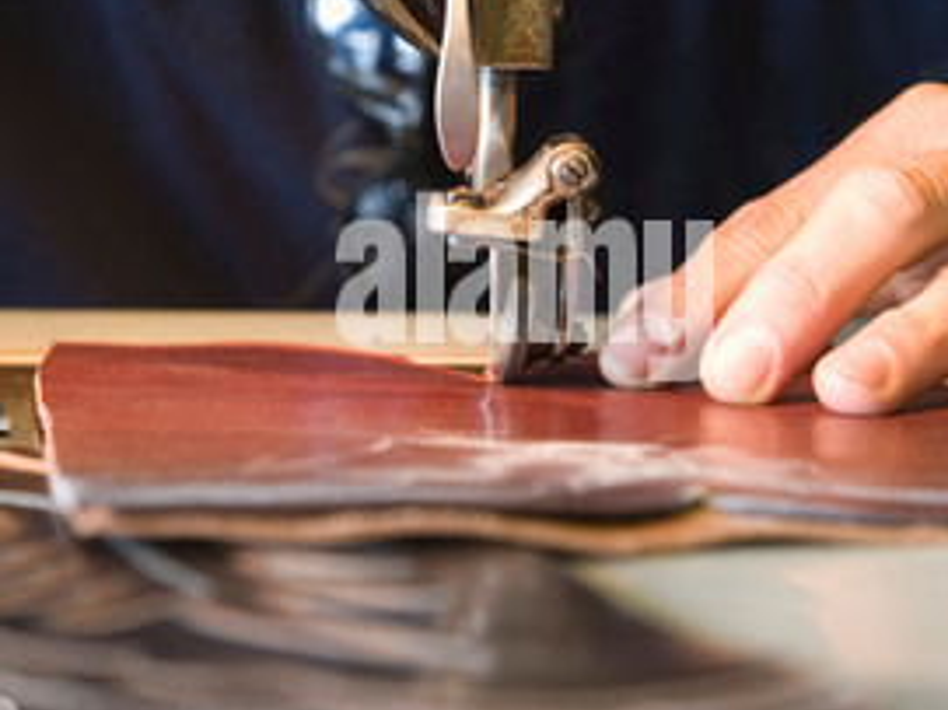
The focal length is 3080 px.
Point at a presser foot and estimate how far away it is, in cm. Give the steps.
Pixel: (533, 253)
Opposite edges: (519, 379), (543, 148)
Size in the image = √((543 − 519)² + (379 − 148)²) = 232 px
True size ≈ 4.6 cm
Depth = focal length × true size ÷ size in the image = 3080 × 4.6 ÷ 232 = 61.1 cm
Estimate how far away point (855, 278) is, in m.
0.633
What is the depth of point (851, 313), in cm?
63.5
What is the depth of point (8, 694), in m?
0.439
